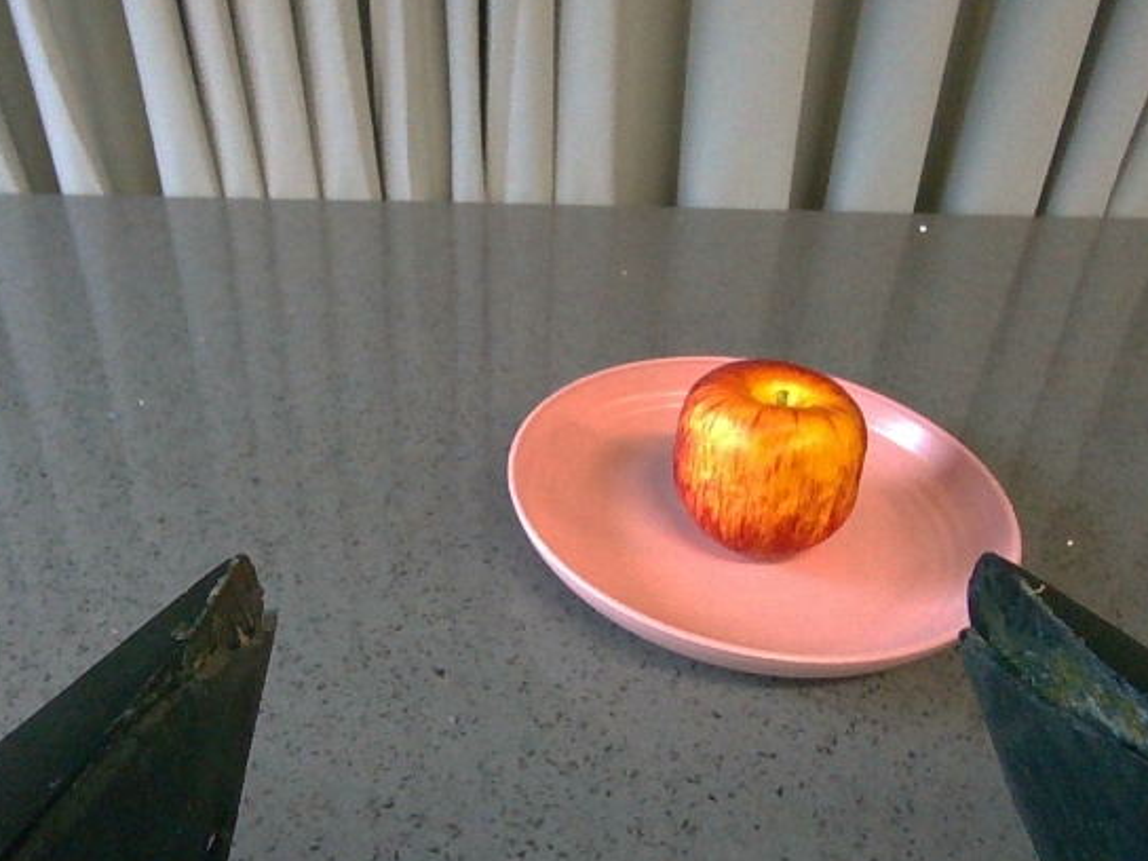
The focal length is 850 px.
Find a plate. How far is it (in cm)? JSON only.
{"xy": [870, 600], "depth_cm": 30.6}
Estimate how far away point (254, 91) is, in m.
0.681
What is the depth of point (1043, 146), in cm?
67.7
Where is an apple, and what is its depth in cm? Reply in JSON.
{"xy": [771, 431], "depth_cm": 29.1}
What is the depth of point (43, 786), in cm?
6.4
